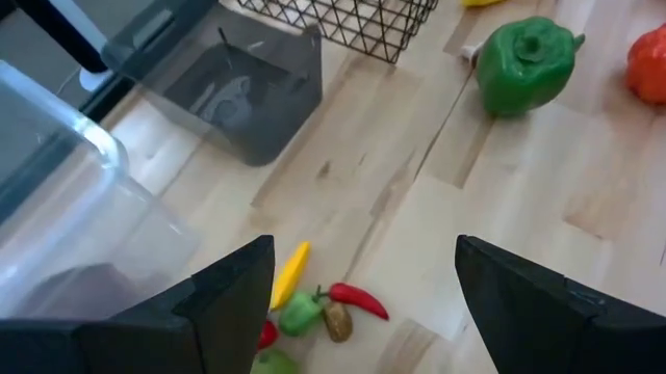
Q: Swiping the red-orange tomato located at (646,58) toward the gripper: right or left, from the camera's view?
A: left
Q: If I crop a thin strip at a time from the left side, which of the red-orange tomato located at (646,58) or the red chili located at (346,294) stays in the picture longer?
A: the red-orange tomato
